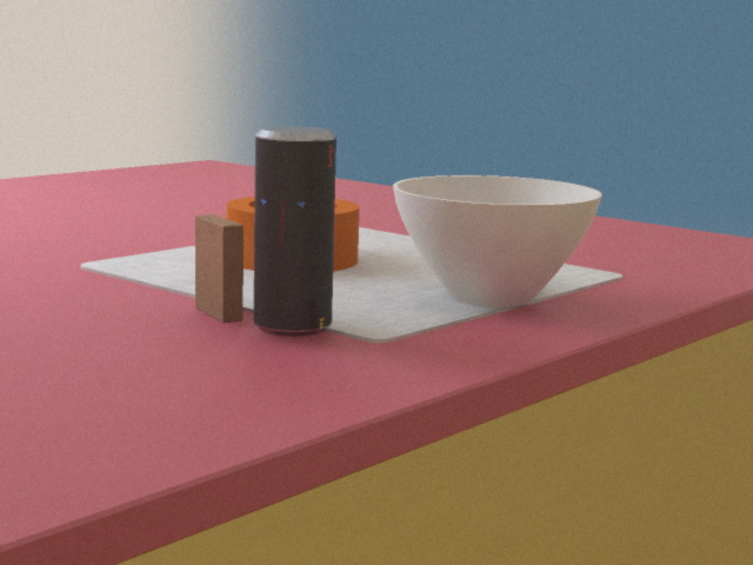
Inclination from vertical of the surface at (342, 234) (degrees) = 0
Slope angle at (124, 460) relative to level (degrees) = 0
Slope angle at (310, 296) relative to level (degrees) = 90
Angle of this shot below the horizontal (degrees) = 12
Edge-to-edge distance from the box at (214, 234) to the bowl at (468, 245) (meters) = 0.124
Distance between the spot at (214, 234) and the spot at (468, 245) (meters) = 0.178
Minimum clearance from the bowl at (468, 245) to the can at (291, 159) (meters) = 0.078
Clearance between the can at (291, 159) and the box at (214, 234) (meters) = 0.018
